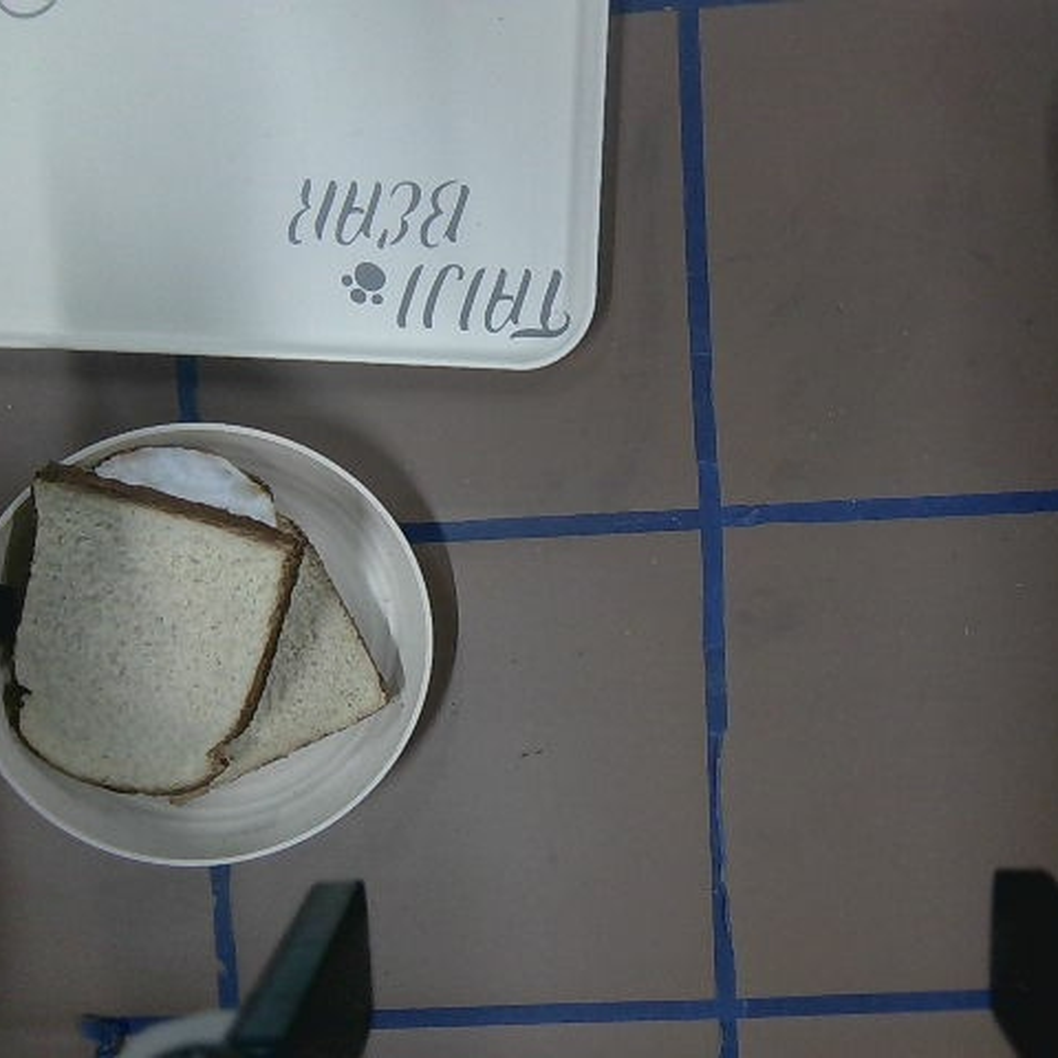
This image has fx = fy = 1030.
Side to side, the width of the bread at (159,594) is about 4 inches.
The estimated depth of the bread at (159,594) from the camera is 17 inches.
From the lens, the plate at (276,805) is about 19 inches away.
